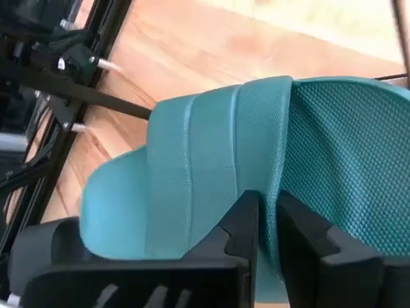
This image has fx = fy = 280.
Which way, and how far, should the hand shift sideways to be centered on the teal slide at [374, 163]? Answer in millimetres. Number only. Positive means right.
36

